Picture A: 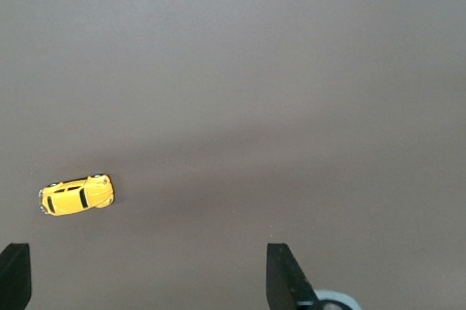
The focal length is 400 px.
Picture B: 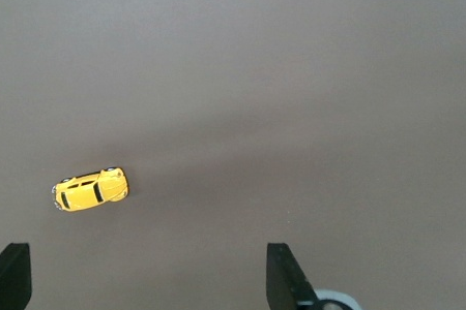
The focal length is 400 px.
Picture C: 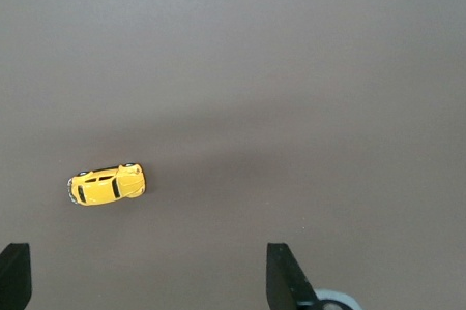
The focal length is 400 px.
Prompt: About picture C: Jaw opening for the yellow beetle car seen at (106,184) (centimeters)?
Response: 4.5 cm

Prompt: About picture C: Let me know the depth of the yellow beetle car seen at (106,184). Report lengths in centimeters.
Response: 56.1 cm

